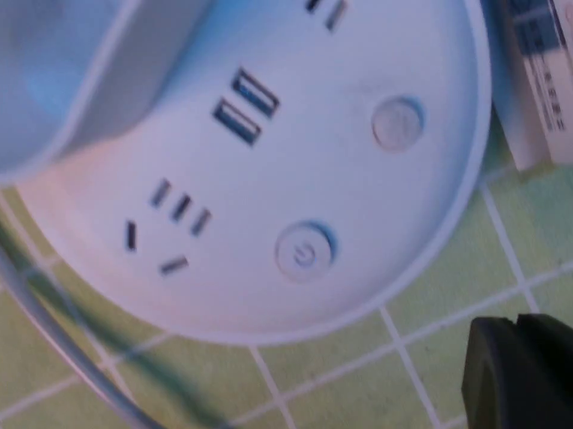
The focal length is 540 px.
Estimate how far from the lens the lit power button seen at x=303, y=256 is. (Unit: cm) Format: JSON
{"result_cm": 15.2}
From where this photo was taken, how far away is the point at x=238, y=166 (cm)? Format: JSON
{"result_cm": 14.6}
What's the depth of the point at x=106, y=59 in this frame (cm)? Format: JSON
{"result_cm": 8.9}
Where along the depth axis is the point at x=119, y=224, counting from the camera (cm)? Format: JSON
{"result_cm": 15.0}
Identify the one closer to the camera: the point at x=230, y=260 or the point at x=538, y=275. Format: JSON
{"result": "point at x=230, y=260"}
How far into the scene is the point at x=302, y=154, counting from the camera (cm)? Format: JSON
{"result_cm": 14.5}
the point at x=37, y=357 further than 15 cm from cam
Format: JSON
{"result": true}
